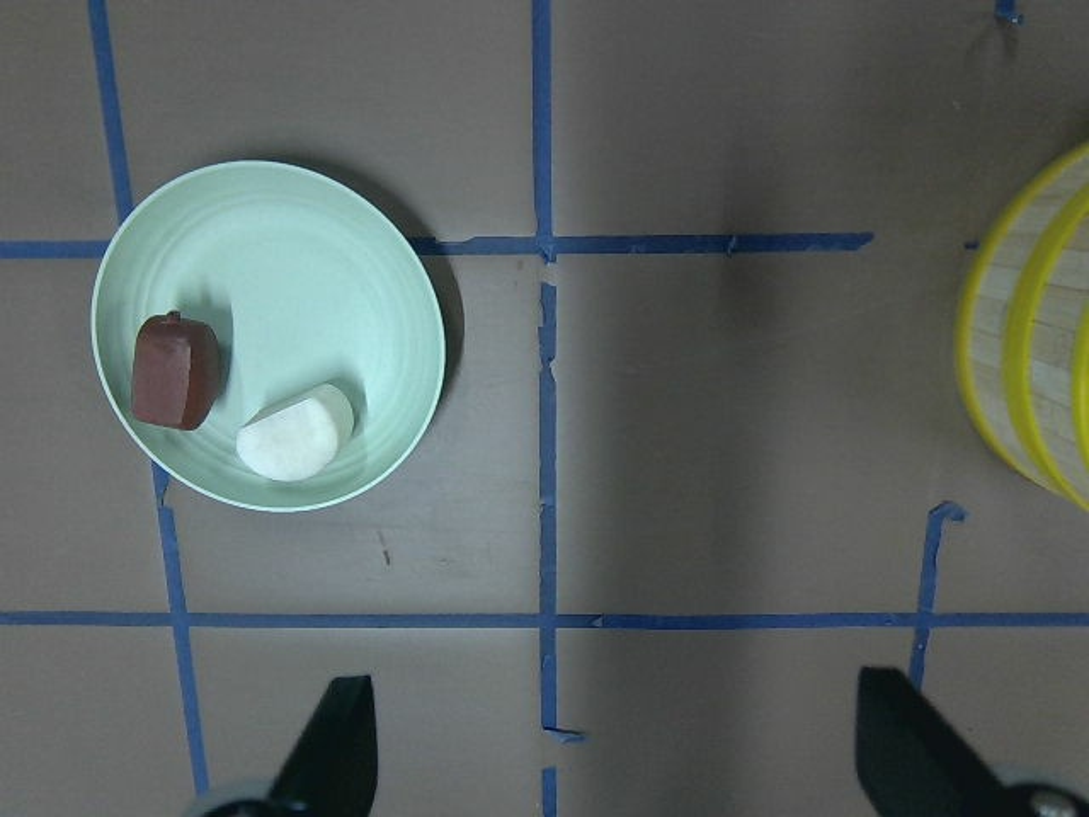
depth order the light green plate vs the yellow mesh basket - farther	the light green plate
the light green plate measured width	7.8 in
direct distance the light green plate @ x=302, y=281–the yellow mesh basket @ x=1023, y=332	15.2 in
